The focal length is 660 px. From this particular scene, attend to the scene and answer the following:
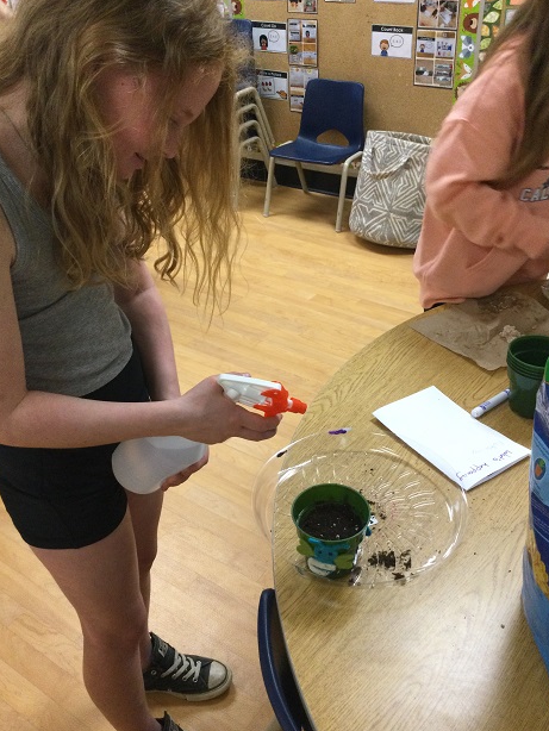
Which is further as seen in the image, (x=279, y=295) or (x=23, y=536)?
(x=279, y=295)

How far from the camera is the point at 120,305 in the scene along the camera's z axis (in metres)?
1.17

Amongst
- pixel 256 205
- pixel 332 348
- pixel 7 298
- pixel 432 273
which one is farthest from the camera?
pixel 256 205

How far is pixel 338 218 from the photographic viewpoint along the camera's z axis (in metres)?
3.85

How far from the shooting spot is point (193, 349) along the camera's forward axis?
2.81 metres

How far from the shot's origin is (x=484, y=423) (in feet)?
3.57

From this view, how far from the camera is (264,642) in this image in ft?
2.61

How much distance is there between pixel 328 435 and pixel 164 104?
0.56m

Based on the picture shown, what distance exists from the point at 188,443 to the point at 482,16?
3.16 m

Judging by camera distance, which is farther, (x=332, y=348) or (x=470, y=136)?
(x=332, y=348)

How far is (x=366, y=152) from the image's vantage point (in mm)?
3622

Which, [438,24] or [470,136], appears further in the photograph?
[438,24]

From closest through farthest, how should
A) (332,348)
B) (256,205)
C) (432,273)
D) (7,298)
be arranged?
1. (7,298)
2. (432,273)
3. (332,348)
4. (256,205)

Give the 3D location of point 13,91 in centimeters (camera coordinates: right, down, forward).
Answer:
(-30, -32, 76)

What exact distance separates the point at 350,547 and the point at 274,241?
10.4 ft

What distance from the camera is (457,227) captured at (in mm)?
1352

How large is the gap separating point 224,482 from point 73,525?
1.20 m

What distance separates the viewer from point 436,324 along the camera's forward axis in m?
1.32

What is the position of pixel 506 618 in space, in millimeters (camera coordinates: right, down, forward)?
(274, 298, 776)

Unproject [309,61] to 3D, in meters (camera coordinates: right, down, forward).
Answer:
(0.21, -1.85, 4.01)

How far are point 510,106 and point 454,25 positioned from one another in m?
2.58

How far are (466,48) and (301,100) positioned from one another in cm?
113

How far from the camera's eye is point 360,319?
297 cm
